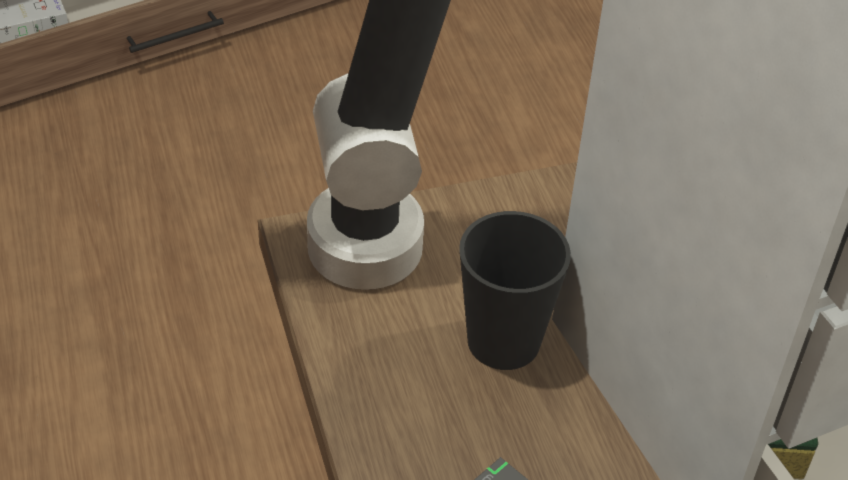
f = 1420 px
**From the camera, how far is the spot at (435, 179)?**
88 in

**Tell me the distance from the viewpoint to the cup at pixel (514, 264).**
37 in

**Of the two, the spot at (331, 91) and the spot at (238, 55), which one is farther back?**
the spot at (238, 55)

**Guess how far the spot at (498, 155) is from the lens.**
90 in

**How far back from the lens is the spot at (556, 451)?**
35 in

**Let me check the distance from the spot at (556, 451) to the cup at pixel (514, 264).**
5 in

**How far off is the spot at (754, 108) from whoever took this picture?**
26 in

